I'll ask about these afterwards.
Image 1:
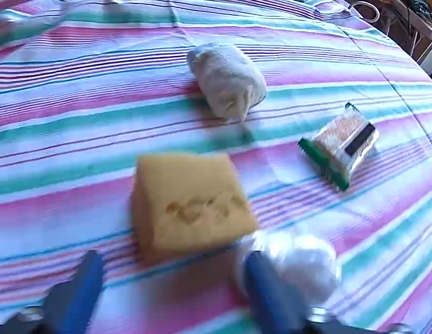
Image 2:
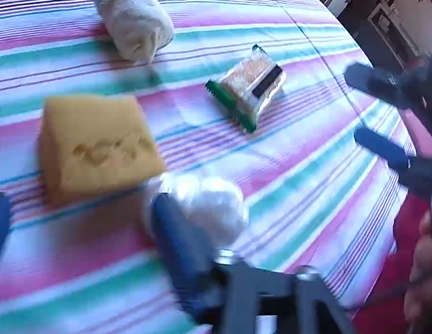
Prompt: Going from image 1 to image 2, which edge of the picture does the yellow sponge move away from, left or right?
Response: right

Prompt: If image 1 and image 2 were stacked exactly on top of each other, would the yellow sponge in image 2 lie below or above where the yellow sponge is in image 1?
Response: above

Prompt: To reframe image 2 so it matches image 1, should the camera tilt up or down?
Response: up

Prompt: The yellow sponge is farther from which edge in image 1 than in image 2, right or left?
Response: left

